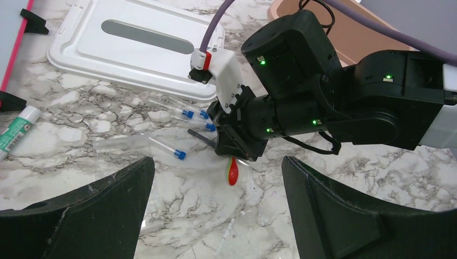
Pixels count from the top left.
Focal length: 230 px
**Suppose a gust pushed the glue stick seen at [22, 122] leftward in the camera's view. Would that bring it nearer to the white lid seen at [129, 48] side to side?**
No.

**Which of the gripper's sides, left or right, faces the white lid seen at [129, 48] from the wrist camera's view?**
Left.

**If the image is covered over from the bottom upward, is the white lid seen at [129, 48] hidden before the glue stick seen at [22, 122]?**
No.

